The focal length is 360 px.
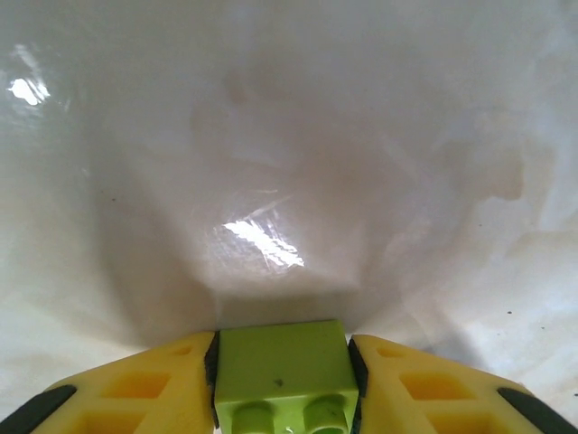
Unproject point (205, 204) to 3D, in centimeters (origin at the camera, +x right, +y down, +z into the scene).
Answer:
(-1.5, -0.3, 6.8)

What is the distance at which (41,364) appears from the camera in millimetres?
90

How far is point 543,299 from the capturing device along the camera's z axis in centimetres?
9.8

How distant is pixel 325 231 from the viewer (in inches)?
2.94

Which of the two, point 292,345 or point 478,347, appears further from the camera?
point 478,347

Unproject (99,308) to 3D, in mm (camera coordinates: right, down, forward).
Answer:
(-42, 20, 81)

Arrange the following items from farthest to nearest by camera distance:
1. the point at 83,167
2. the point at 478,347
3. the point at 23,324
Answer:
1. the point at 478,347
2. the point at 23,324
3. the point at 83,167

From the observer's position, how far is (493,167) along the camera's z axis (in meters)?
0.070

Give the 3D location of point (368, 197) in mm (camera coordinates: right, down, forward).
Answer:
(17, -4, 71)

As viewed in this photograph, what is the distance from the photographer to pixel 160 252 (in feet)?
0.240

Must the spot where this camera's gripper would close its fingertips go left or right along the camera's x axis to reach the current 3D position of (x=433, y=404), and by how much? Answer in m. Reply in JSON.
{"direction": "right", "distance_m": 0.024}

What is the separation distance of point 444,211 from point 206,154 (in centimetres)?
5.0

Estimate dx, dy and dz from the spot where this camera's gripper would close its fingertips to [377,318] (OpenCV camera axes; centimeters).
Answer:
(2.4, -0.8, 0.0)

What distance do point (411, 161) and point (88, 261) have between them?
6.7 cm

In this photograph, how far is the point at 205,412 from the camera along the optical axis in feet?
0.248

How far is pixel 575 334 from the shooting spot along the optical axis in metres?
0.111

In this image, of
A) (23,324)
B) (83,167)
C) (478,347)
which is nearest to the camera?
(83,167)

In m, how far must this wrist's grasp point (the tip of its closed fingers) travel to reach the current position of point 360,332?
0.021

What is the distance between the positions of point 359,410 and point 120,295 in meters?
0.061

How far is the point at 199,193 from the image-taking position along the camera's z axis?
0.217ft

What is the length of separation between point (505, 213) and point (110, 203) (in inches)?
3.22

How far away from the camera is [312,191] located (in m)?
0.069

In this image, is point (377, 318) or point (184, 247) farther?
point (377, 318)

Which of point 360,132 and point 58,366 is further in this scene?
point 58,366

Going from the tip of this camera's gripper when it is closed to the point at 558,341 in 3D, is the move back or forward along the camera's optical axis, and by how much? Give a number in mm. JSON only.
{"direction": "forward", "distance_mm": 18}

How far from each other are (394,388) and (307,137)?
0.047 m
